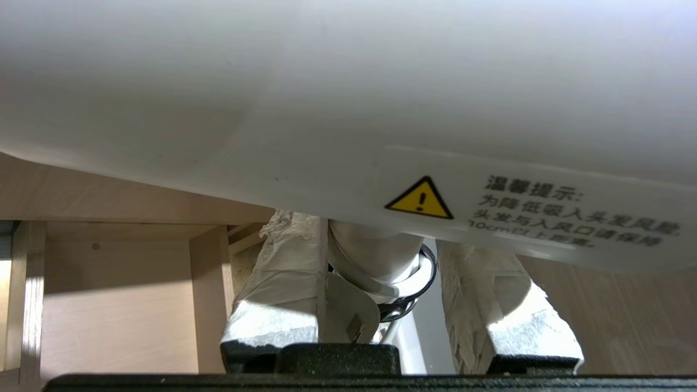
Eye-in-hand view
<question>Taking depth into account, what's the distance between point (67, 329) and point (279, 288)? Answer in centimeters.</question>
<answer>It's about 64.4 centimeters.</answer>
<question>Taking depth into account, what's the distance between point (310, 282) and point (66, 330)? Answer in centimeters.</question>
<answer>It's about 64.7 centimeters.</answer>
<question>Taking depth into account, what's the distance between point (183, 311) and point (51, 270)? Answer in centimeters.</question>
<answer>It's about 22.2 centimeters.</answer>
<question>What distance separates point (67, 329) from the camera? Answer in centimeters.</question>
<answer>Around 54.1 centimeters.</answer>
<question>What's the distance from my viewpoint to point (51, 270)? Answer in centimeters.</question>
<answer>Roughly 55.0 centimeters.</answer>
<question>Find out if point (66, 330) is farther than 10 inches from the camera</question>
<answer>Yes</answer>
